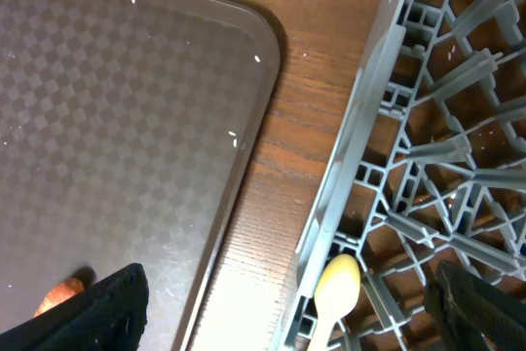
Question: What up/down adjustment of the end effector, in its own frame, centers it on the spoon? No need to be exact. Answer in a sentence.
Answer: Nudge it 4 in down.

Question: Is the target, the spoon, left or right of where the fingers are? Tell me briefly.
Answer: Going by the photo, right.

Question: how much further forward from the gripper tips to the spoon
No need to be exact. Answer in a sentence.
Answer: It's 4 in.

